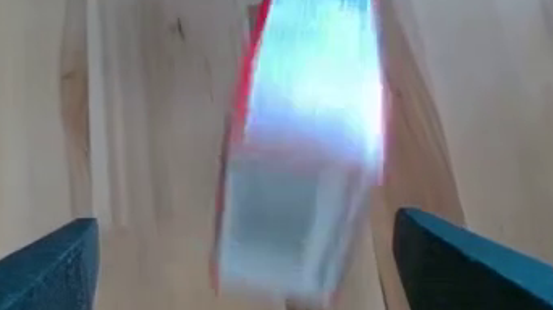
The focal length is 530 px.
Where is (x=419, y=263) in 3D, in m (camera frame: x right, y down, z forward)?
(0.025, 0.019, 0.099)

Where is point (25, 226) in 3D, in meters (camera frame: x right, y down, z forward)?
(-0.122, 0.035, 0.241)

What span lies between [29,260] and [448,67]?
249 millimetres

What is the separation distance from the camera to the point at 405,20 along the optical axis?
0.287 metres

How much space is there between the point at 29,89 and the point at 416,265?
0.229m

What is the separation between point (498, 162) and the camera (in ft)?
0.885

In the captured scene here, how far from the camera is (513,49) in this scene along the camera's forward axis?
0.943 feet

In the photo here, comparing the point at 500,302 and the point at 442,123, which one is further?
the point at 442,123

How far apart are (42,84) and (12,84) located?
17mm

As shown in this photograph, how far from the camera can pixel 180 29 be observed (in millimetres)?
276

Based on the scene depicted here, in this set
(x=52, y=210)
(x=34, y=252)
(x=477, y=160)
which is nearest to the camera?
(x=34, y=252)

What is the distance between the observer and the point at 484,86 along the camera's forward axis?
0.280 m

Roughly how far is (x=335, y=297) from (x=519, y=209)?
97 millimetres

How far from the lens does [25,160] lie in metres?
0.250

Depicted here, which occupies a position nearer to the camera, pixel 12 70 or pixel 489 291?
pixel 489 291

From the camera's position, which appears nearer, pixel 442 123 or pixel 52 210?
pixel 52 210

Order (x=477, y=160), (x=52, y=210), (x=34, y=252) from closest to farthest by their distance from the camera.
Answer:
(x=34, y=252) < (x=52, y=210) < (x=477, y=160)

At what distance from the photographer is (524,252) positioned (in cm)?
25.9

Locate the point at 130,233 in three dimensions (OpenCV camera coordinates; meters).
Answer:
(-0.070, 0.038, 0.245)

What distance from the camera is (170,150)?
258mm

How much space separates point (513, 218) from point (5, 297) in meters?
0.246

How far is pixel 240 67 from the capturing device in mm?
273

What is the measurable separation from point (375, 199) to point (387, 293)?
4.3cm
